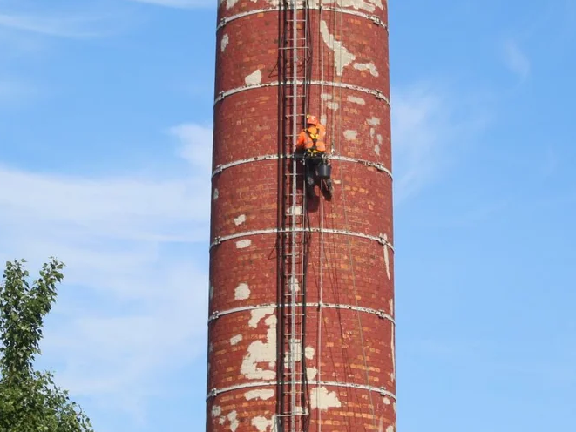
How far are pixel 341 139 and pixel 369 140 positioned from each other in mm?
766

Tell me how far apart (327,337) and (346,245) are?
2.07 metres

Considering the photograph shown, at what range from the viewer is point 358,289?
35.8 metres

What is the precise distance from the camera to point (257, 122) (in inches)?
1441

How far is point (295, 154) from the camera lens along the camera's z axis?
35975 millimetres

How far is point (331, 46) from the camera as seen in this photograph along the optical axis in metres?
37.0

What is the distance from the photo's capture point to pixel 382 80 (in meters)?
37.7

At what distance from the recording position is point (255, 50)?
122 ft

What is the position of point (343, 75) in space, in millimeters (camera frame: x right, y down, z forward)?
(1210, -3052, 36910)

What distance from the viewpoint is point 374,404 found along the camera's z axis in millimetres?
35371

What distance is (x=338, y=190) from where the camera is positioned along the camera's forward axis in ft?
119

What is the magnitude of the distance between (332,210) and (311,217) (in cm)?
51

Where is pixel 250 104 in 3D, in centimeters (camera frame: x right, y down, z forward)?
(-81, -242, 3684)

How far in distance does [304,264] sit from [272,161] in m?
2.39

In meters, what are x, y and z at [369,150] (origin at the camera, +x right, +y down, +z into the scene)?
(1.76, -1.43, 36.84)

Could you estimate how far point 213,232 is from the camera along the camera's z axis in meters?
36.9

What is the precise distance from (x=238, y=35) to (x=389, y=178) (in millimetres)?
4583

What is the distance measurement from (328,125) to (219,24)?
3774mm
